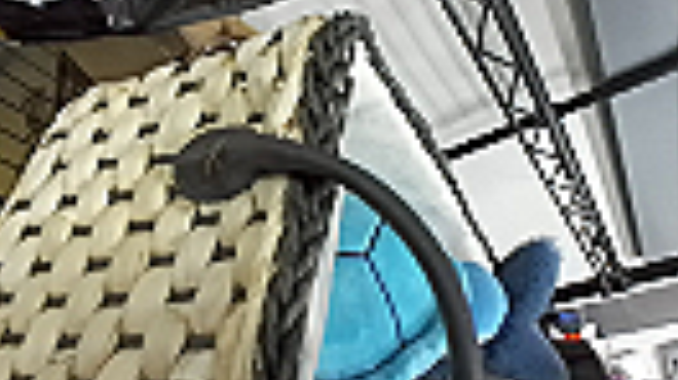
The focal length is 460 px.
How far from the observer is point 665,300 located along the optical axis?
64.88 inches

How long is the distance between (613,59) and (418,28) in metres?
0.337

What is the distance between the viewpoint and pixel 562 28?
0.706 m

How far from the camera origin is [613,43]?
28.93 inches

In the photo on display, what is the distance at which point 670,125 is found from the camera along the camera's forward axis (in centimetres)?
88.5

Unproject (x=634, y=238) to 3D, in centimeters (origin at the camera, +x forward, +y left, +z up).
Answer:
(120.8, -80.8, -13.3)

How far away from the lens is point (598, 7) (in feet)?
2.265

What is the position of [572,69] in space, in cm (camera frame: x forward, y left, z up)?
(77.1, -40.1, 20.7)

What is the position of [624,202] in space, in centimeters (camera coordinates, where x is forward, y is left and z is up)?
(107.1, -68.8, -3.1)

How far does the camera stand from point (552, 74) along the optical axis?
793mm

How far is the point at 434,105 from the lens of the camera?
0.903 meters

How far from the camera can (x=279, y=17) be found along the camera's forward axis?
0.750 m

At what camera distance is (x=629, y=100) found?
82.7cm

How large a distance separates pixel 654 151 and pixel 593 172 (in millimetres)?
125
